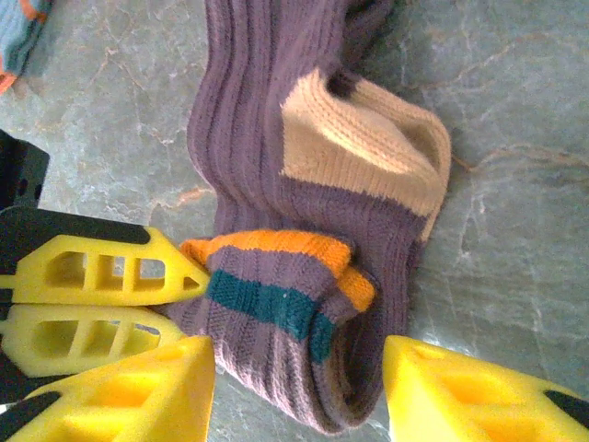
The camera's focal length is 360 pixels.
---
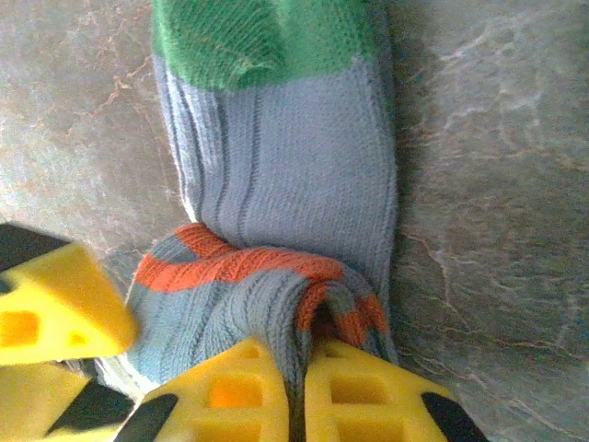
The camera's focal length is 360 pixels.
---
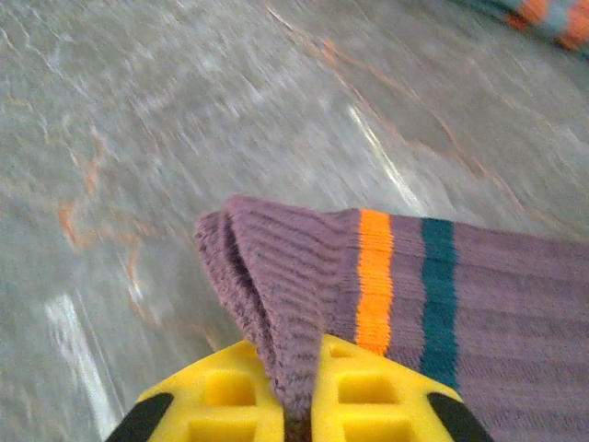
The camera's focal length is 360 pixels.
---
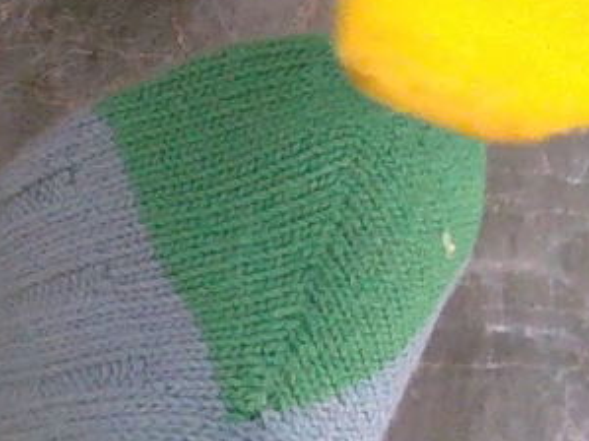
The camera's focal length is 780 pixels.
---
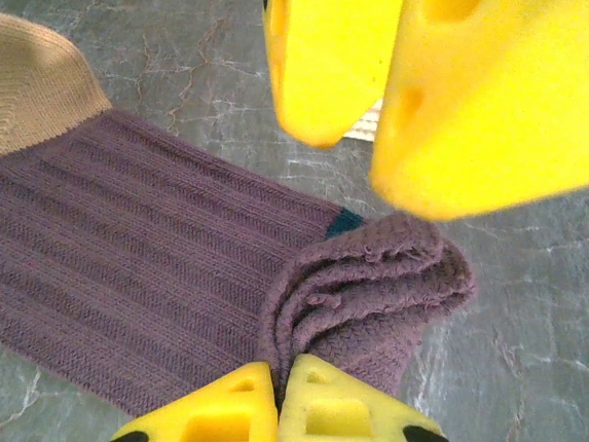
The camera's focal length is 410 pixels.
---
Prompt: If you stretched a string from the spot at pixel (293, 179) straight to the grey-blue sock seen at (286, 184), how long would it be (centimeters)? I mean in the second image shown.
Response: 0.3 cm

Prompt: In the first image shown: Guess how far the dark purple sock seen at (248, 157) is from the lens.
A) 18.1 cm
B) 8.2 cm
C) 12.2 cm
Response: C

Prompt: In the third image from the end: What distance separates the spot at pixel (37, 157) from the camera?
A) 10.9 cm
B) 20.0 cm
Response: A

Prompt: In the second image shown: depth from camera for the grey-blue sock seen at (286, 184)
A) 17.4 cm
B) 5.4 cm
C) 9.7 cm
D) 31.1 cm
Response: C

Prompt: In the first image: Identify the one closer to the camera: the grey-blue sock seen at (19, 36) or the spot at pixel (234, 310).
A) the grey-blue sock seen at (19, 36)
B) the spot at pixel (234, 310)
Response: B

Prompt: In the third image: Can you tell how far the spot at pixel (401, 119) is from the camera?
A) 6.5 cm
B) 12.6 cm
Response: B

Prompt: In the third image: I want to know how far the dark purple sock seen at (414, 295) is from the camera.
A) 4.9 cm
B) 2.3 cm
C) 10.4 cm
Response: C

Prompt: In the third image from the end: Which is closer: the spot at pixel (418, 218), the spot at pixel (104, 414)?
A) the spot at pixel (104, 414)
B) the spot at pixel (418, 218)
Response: A

